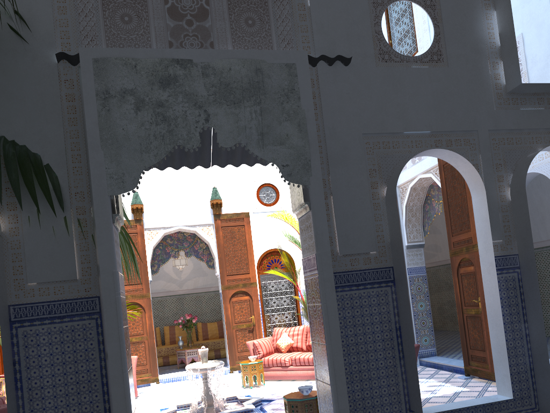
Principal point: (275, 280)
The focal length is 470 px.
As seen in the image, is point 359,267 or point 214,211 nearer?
point 359,267

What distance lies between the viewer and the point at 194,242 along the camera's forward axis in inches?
302

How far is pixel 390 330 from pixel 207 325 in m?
6.77

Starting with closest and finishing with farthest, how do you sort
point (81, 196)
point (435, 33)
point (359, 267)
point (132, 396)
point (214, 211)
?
point (132, 396), point (81, 196), point (359, 267), point (435, 33), point (214, 211)

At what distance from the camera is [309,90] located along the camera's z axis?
2722 millimetres

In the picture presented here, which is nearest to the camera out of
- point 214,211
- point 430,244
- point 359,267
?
point 359,267

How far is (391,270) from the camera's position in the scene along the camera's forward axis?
10.1 feet

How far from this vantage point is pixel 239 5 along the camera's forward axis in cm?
296

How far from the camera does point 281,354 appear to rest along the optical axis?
6.42m

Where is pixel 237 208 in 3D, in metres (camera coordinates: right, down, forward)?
(-0.60, -1.16, 7.59)

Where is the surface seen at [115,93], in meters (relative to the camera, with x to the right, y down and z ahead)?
(-0.84, -0.98, 2.46)

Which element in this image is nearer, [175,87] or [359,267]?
[175,87]

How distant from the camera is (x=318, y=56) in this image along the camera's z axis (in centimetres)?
305

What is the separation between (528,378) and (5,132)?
11.9 feet

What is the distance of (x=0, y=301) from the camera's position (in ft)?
8.01

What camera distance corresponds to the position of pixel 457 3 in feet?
10.9

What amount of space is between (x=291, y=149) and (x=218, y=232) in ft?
15.9

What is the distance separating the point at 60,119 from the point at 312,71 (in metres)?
1.57

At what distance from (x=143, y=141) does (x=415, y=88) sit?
6.17 feet

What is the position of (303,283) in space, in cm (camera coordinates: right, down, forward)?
(47, 4, 775)

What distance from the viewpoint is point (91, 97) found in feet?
8.03

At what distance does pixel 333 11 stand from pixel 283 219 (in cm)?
415

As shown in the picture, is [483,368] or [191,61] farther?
[483,368]
